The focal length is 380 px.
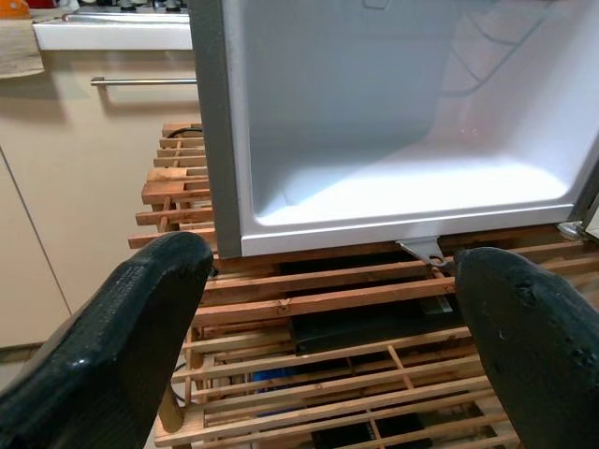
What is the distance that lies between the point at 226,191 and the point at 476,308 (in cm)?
25.6

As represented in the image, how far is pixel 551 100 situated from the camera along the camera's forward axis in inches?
16.06

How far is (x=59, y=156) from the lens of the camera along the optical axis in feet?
2.246

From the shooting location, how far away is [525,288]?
72mm

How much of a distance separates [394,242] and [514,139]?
0.219 m

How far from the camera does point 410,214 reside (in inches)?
14.74

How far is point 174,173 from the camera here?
50.2cm

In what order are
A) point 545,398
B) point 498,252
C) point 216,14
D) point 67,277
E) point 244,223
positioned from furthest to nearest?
point 67,277, point 244,223, point 216,14, point 498,252, point 545,398

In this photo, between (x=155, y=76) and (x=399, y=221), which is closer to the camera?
(x=399, y=221)

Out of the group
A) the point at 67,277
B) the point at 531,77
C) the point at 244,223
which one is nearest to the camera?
the point at 244,223

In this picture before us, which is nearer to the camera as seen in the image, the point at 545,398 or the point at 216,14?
the point at 545,398

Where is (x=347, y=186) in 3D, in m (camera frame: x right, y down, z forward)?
(0.050, -0.037, 0.415)

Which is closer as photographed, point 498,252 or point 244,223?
point 498,252

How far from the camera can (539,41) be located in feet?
1.358

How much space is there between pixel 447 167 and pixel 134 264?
44.5 cm

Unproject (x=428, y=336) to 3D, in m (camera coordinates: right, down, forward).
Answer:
(0.158, 0.145, 0.473)

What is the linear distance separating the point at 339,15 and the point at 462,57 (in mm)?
175

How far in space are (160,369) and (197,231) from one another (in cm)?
33.9

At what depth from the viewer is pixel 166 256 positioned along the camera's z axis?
78mm

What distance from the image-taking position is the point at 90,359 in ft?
0.183

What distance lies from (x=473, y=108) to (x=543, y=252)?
9.28 inches

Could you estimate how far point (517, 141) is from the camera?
1.511 feet

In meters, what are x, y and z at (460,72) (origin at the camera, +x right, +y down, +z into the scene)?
(0.212, -0.198, 0.506)
